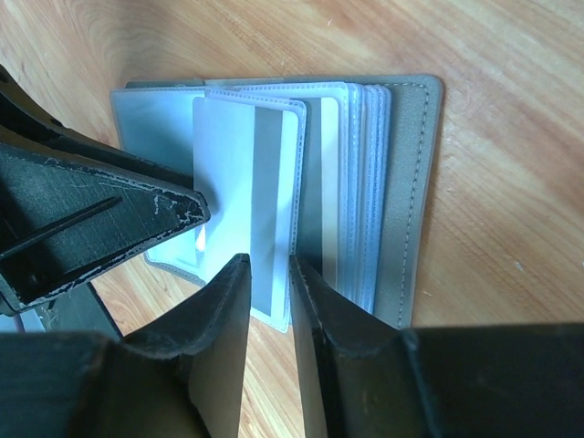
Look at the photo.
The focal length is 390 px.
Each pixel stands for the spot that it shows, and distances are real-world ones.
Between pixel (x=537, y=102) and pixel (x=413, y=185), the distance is 0.040 metres.
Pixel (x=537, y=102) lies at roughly 0.107 metres from the camera.
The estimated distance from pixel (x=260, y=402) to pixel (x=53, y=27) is 0.276 metres.
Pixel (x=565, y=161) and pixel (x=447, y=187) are 0.031 metres apart.
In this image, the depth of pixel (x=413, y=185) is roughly 0.129 metres.
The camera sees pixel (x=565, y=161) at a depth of 0.106 metres.
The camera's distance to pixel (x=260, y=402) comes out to 0.203 metres.
